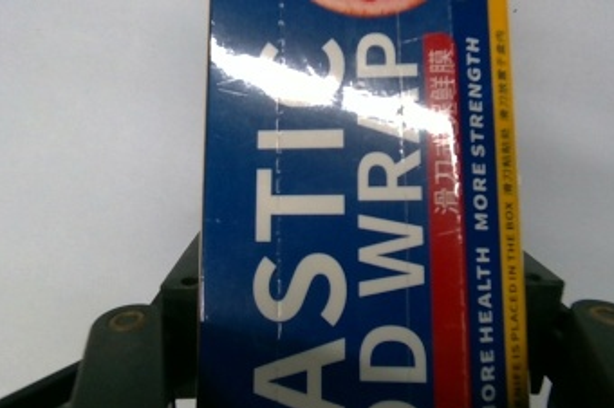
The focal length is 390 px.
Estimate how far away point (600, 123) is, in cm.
12.0
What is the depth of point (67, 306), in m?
0.122
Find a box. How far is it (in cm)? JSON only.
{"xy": [353, 181], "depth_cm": 5.6}
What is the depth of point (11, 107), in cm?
12.8
